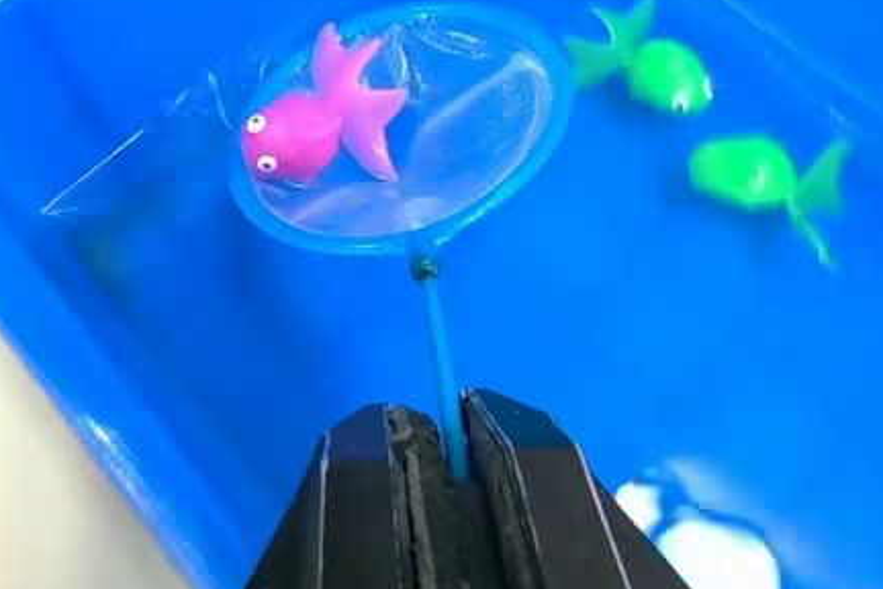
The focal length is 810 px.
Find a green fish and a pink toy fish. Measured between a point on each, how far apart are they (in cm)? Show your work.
Green fish: pixel (747, 172), depth ~ 20.1 cm
Pink toy fish: pixel (293, 140), depth ~ 17.2 cm
Gap in the image plane ~ 11.2 cm
Depth gap = 20.1 - 17.2 = 2.9 cm
Straight-line distance = sqrt(gap in the image plane**2 + depth gap**2) = sqrt(11.2**2 + 2.9**2) = 11.6 cm
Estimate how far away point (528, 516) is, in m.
0.065
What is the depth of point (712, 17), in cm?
22.2
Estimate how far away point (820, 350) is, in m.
0.189
